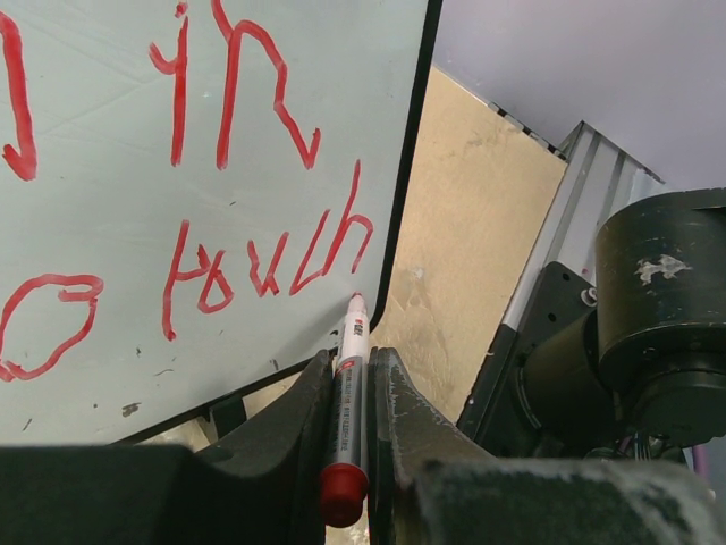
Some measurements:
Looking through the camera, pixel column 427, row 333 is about 0.285 metres away.
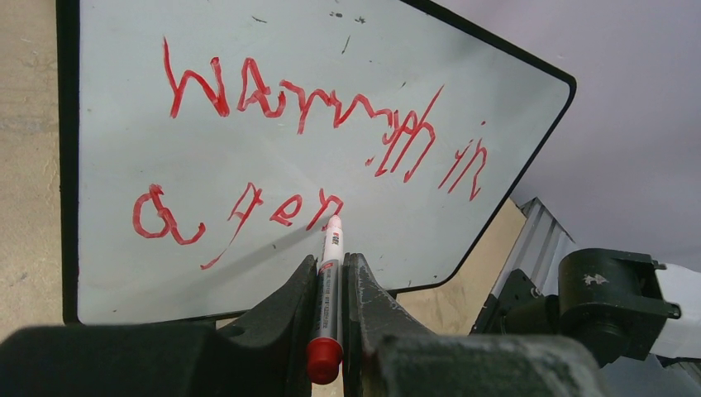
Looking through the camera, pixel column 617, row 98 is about 0.483 metres away.
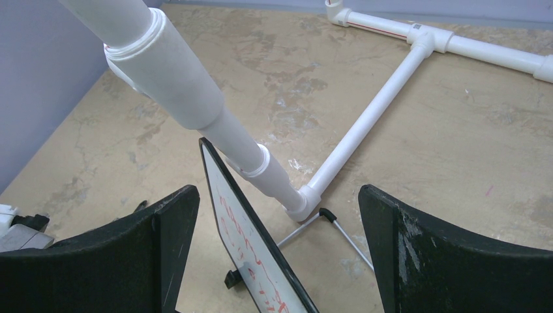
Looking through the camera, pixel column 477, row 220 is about 0.345 metres away.
